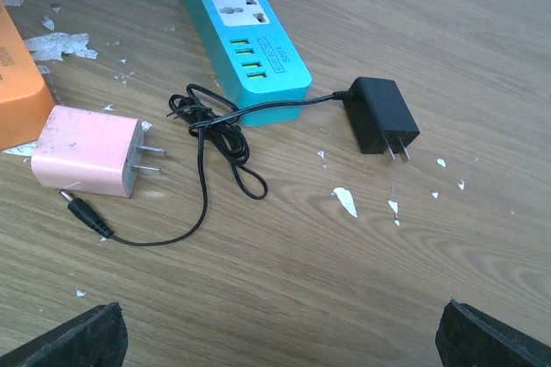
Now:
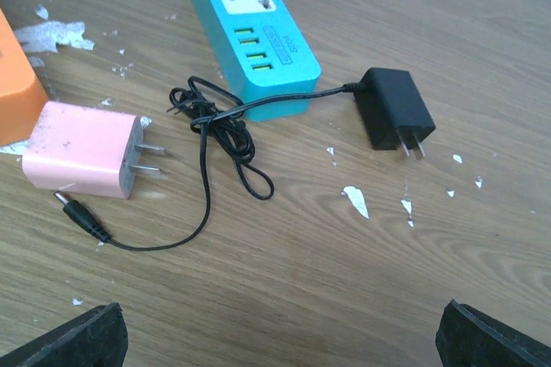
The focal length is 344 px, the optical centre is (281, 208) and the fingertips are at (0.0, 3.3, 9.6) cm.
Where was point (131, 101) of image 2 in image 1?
[132, 107]
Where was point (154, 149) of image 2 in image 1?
[154, 150]
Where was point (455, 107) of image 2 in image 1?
[438, 114]
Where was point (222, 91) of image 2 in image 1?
[218, 97]
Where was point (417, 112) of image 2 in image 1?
[402, 118]
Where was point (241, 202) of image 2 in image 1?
[236, 202]
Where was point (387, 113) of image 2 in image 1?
[374, 119]
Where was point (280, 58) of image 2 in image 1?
[273, 67]
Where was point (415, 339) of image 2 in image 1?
[401, 330]
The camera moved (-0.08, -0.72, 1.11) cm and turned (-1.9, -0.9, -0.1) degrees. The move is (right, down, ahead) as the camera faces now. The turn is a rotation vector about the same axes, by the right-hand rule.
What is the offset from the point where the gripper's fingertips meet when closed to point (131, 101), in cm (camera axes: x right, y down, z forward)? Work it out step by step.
Same point in image 1: (132, 107)
Lens distortion: small
Corrected for the turn = (132, 107) rotated by (1.9, 0.9, 0.1) degrees = (137, 95)
Shift in x = 137 - 131 = 6 px, too small to triangulate
Estimated depth ~ 20.7 cm
Right of the camera = (x - centre x) * depth / focal length = (131 - 281) * 20.7 / 344 = -9.0 cm
Down from the camera = (y - centre y) * depth / focal length = (101 - 208) * 20.7 / 344 = -6.4 cm
From the fingertips = (right, down, depth) - fingertips = (-9.0, -6.4, 20.7) - (0.0, 3.3, 9.6) = (-9.0, -9.7, 11.1) cm
Between the fingers? no
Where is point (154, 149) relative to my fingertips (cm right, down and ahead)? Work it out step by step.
Same point in image 1: (154, 150)
Lens distortion: small, but the shift is too small to rely on once the turn is undone
Estimated depth ~ 17.7 cm
Right of the camera = (x - centre x) * depth / focal length = (154 - 281) * 17.7 / 344 = -6.5 cm
Down from the camera = (y - centre y) * depth / focal length = (149 - 208) * 17.7 / 344 = -3.0 cm
From the fingertips = (right, down, depth) - fingertips = (-6.5, -3.0, 17.7) - (0.0, 3.3, 9.6) = (-6.5, -6.3, 8.1) cm
Between the fingers? no
